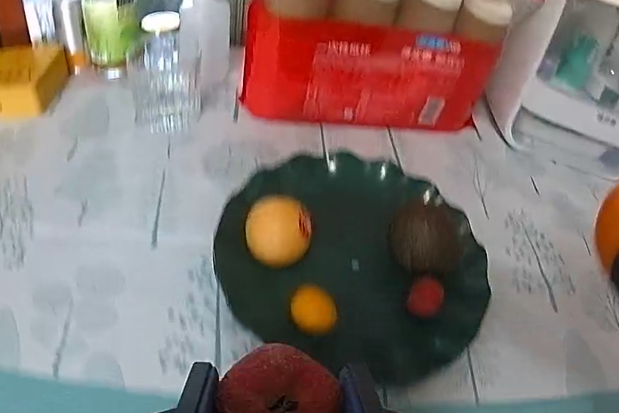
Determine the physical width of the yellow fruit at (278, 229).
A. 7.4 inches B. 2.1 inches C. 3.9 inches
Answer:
B.
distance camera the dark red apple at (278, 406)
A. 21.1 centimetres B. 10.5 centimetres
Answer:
B.
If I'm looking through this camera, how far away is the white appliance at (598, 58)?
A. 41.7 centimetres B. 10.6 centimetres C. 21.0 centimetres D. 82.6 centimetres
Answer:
A.
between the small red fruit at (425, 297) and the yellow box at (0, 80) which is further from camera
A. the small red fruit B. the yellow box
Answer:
B.
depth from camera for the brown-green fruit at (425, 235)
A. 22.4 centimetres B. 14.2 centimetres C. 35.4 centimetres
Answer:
C.
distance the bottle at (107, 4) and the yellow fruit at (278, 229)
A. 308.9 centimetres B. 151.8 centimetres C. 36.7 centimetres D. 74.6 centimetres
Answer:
C.
